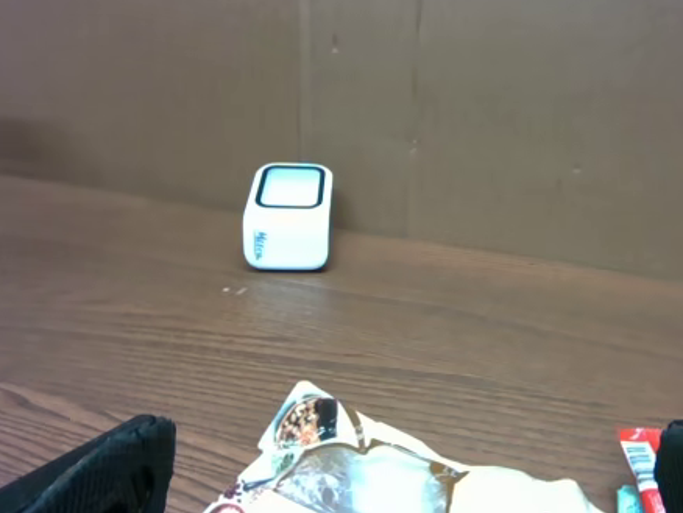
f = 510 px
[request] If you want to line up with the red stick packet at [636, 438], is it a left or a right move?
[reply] right
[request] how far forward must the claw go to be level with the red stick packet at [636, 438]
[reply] 15.7 cm
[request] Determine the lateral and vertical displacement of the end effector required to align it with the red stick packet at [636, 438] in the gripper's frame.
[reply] 13.0 cm to the right, then 15.1 cm down
